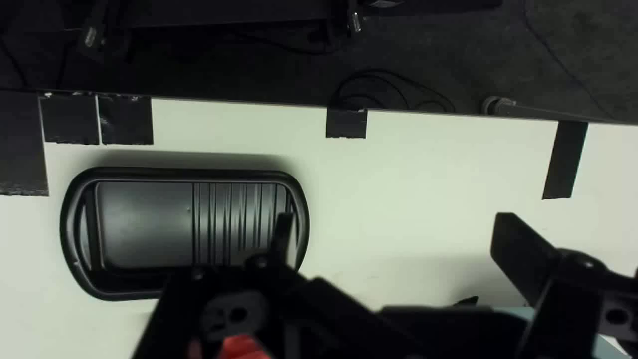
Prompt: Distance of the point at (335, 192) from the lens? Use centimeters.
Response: Somewhere near 46 cm.

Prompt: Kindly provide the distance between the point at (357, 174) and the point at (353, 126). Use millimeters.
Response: Looks like 60 mm.

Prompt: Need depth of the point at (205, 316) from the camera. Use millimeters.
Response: About 93 mm.

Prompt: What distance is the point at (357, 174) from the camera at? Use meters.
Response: It's about 0.46 m away.

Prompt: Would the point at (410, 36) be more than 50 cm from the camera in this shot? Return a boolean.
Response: true

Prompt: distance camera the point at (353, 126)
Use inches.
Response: 17 in from the camera.

